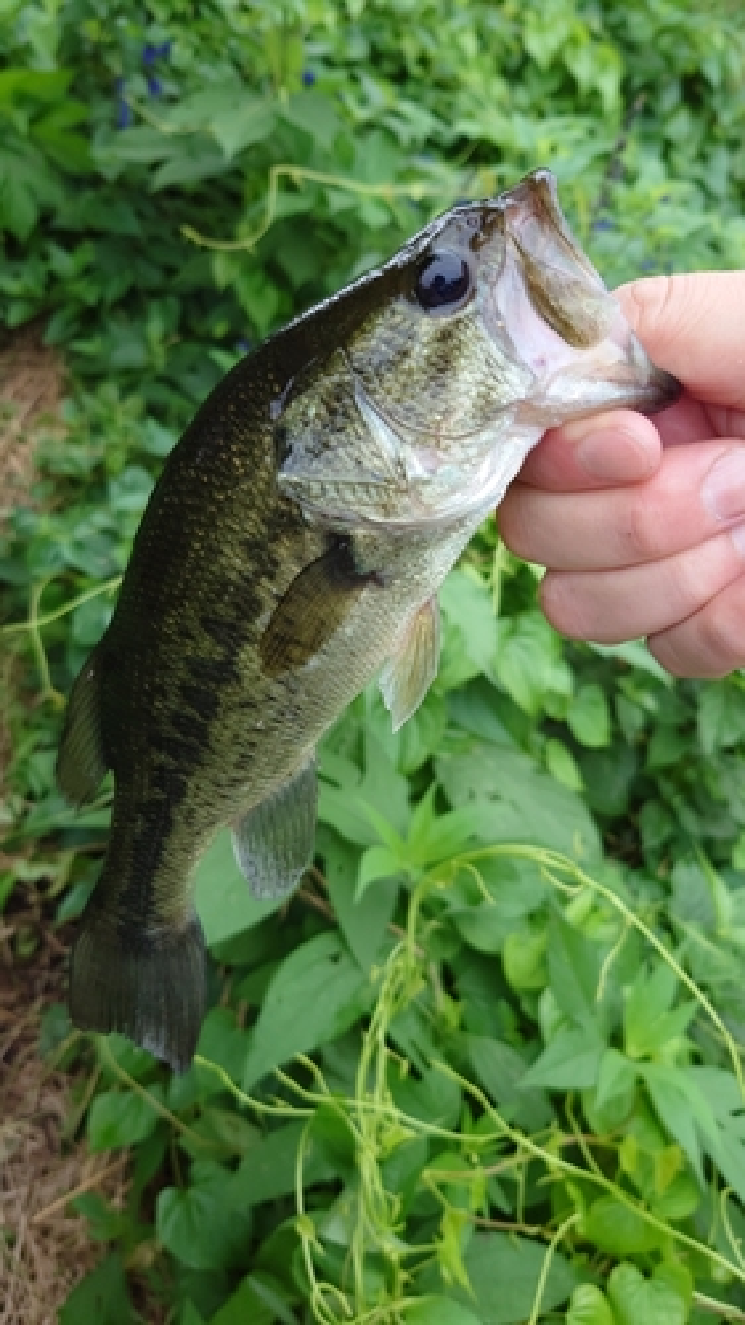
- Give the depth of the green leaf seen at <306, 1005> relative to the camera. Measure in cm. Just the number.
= 47.4
